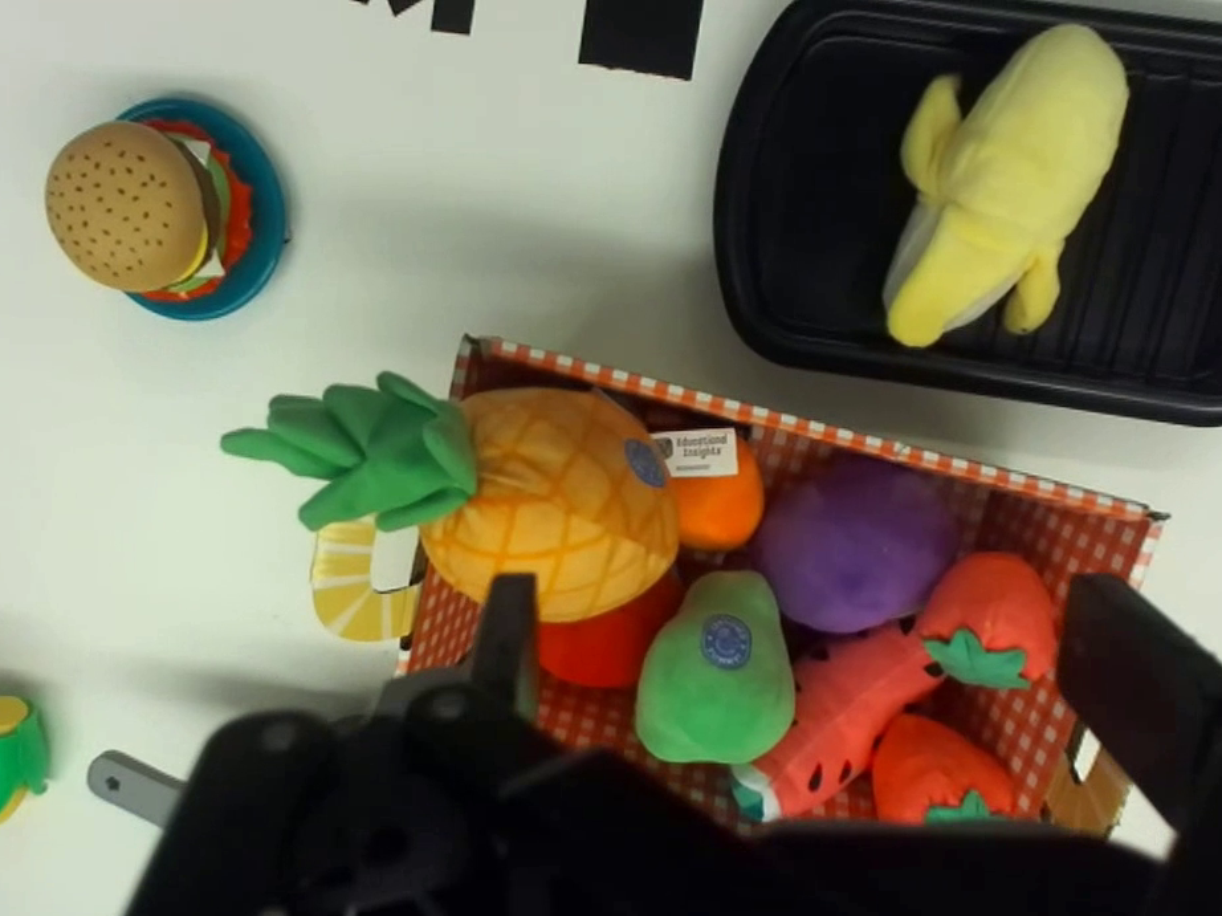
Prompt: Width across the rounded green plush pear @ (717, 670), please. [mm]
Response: ~58 millimeters

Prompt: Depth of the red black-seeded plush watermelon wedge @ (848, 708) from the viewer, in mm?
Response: ~410 millimeters

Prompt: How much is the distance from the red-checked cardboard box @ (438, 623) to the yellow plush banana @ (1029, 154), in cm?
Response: ~29.7 centimeters

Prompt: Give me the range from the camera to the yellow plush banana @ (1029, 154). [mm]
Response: ~361 millimeters

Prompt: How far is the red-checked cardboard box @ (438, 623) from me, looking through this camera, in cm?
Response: ~41.4 centimeters

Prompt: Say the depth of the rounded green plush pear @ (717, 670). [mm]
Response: ~369 millimeters

